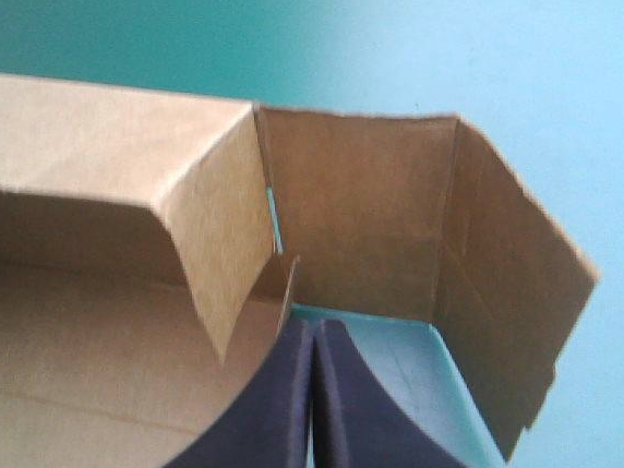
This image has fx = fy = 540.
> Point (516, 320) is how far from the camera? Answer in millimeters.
268 millimeters
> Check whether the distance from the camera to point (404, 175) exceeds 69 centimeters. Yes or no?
No
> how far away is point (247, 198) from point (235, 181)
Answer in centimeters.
2.0 centimeters
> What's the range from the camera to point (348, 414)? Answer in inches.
3.2 inches
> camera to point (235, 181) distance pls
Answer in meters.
0.277 meters
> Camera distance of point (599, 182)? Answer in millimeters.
438 millimeters
